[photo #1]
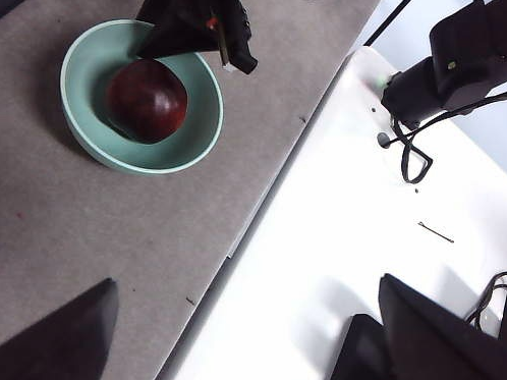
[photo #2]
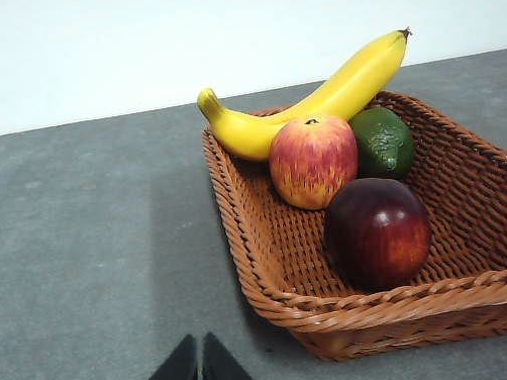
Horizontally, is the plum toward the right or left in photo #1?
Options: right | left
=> left
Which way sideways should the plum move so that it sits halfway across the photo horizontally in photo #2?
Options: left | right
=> left
